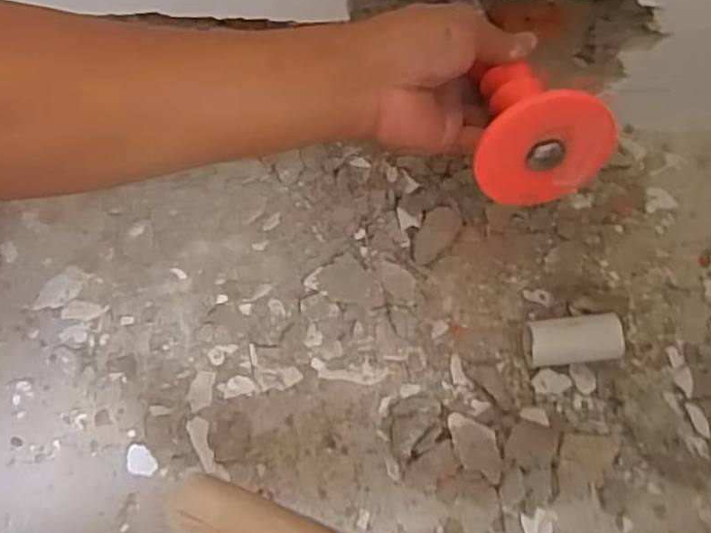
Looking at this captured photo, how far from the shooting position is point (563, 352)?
1.610ft

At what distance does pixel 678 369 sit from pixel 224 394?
0.326 m

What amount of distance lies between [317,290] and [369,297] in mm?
40

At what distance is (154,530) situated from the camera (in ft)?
1.535

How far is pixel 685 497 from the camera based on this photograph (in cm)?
47.1

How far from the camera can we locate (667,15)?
0.482m

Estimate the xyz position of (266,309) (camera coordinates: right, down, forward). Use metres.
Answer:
(-0.067, 0.032, 0.532)

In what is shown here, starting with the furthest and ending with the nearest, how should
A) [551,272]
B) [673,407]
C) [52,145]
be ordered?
[551,272] → [673,407] → [52,145]

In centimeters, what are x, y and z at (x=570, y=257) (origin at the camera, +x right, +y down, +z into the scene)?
(16.7, -0.7, 54.5)

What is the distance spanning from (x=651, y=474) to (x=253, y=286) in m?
0.310

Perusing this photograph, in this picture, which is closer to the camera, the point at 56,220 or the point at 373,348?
the point at 373,348

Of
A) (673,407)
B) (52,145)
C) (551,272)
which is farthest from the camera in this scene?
(551,272)

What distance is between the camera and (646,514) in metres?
0.468

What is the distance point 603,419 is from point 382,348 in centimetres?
16.1

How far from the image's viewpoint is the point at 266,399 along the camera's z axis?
506 mm

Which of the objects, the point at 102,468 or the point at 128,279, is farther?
the point at 128,279

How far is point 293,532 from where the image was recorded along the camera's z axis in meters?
0.285

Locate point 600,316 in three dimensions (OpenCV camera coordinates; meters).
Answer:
(0.173, 0.035, 0.500)

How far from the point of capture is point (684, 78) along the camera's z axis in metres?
0.535

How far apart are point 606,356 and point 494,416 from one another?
0.088 metres

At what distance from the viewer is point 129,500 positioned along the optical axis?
1.563ft

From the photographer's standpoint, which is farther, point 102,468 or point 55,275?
point 55,275

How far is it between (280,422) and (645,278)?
0.967 feet
